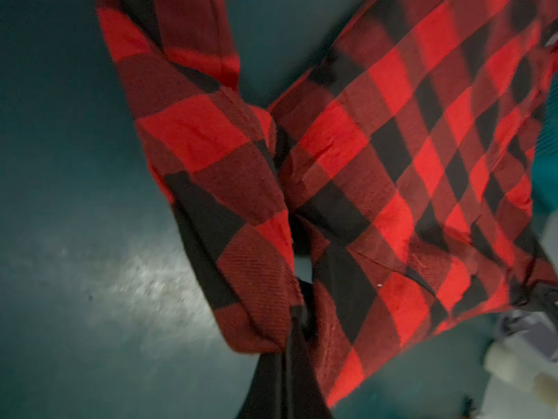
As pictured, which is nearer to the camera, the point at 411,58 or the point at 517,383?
the point at 411,58

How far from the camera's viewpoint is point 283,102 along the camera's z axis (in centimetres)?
20.3

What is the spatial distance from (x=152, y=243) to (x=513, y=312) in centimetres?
70.7

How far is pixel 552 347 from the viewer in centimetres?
44.6

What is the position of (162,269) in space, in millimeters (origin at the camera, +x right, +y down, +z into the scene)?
(-95, 46, 195)

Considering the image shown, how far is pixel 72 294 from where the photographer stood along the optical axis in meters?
0.172

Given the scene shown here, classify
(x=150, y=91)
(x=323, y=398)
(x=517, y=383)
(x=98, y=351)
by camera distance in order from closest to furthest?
(x=323, y=398)
(x=150, y=91)
(x=98, y=351)
(x=517, y=383)

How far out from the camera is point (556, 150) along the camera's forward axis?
1.221ft

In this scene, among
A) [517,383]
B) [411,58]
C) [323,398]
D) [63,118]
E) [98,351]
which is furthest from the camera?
[517,383]

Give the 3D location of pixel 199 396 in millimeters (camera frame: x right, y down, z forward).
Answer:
(-77, 169, 230)

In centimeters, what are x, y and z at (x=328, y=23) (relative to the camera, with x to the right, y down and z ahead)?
(4.7, -16.3, 21.7)

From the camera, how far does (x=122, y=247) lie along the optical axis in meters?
0.180

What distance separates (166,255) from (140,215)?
0.036 m

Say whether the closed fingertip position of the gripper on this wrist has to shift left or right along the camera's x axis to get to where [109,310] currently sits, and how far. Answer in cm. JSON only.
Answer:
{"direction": "left", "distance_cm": 13.1}

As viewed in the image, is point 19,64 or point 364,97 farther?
point 364,97

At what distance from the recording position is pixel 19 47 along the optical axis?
0.139 metres

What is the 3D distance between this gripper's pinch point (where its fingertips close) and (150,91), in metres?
0.134

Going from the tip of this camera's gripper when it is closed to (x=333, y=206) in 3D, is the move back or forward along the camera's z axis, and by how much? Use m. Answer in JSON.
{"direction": "forward", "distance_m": 0.100}

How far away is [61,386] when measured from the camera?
7.07 inches

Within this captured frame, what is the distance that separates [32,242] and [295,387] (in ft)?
0.633

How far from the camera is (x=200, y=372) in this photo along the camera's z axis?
225 millimetres

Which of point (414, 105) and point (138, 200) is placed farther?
point (414, 105)

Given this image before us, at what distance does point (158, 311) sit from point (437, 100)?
0.318 metres

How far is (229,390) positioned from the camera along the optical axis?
0.243m

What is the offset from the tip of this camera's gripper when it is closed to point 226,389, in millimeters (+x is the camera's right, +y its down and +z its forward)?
(-53, 121, 146)

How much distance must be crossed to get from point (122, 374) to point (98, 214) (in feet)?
0.414

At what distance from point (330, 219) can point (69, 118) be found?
19.5 cm
